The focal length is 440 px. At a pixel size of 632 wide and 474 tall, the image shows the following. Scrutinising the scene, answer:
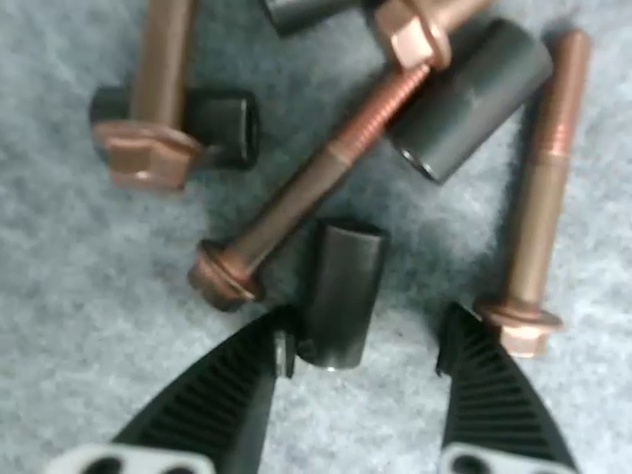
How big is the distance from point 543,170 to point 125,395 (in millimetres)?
118

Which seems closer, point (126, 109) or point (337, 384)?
point (126, 109)

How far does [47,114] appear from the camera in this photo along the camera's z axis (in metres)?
0.100

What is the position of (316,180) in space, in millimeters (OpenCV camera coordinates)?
(-3, -13, 98)

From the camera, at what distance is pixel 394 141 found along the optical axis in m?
0.094

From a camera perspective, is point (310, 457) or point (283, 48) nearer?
point (283, 48)

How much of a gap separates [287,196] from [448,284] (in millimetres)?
45

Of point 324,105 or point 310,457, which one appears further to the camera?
point 310,457

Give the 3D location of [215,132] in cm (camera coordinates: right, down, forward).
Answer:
(-2.4, -2.2, 9.4)

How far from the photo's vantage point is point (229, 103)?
0.308 ft

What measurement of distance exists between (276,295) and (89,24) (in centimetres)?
7.4

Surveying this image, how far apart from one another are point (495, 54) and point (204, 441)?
92mm

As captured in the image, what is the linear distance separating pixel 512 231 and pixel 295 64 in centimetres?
6.3

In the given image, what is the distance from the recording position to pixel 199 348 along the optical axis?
116mm

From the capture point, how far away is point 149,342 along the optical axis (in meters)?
0.115

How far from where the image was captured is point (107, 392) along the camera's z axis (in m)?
0.119

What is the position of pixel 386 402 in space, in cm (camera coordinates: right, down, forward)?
(1.5, 4.4, 11.9)

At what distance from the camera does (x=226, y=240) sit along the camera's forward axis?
0.353 feet

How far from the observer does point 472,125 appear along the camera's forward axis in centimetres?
9.0

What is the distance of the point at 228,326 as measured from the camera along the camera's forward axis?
0.379 feet

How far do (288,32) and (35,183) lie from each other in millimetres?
68
